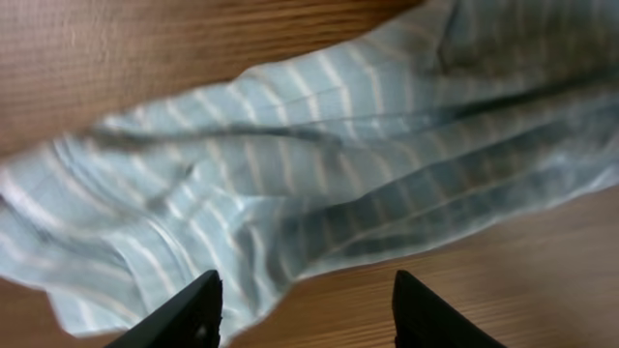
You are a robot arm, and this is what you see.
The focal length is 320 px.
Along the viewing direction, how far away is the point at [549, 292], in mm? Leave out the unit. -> 193
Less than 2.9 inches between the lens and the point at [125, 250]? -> No.
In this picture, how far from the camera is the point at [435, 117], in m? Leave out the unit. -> 0.121
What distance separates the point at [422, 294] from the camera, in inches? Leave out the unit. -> 3.0
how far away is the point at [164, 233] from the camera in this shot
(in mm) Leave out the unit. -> 127
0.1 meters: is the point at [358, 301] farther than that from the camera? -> Yes.
